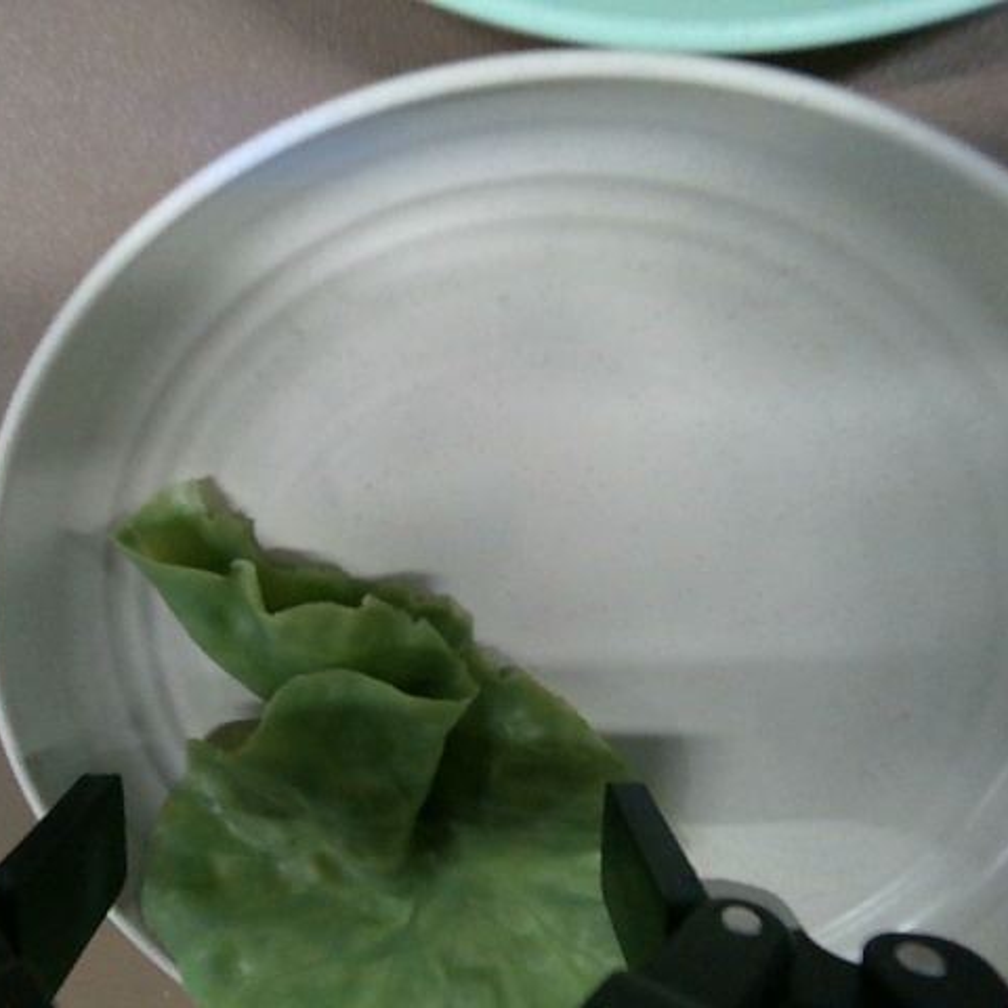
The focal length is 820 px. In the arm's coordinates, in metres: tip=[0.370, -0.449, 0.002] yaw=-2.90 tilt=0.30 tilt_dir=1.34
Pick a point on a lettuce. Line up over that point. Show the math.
Lettuce: pixel (368, 820)
Spot straight below the gripper: (365, 820)
Error right in the image ≈ 0.003 m
Error up in the image ≈ 0.013 m
Image right, in the arm's axes = (cos(yaw), sin(yaw)) = (cos(-2.90), sin(-2.90)) = (-0.971, -0.239)
Image up, in the arm's axes = (-sin(yaw), cos(yaw)) = (0.239, -0.971)
Move = error right · image right + error up · image up = 0.003 · (-0.971, -0.239) + 0.013 · (0.239, -0.971) = (0.000, -0.013) m
Target = tip + move = (0.370, -0.449) + (0.000, -0.013) = (0.370, -0.462) m
Distance to move = √(0.000² + (-0.013)²) = 0.013 m
Lined up to begin with (within 0.02 m)? 0.013 < 0.02, so yes
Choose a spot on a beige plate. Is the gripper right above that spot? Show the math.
Beige plate: pixel (683, 421)
Spot straight below the gripper: (365, 820)
Error right in the image ≈ 0.055 m
Error up in the image ≈ 0.083 m
Image right, in the arm's axes = (cos(yaw), sin(yaw)) = (cos(-2.90), sin(-2.90)) = (-0.971, -0.239)
Image up, in the arm's axes = (-sin(yaw), cos(yaw)) = (0.239, -0.971)
Move = error right · image right + error up · image up = 0.055 · (-0.971, -0.239) + 0.083 · (0.239, -0.971) = (-0.034, -0.094) m
Target = tip + move = (0.370, -0.449) + (-0.034, -0.094) = (0.336, -0.543) m
Distance to move = √((-0.034)² + (-0.094)²) = 0.100 m
Lined up (within 0.02 m)? 0.100 ≥ 0.02, so no
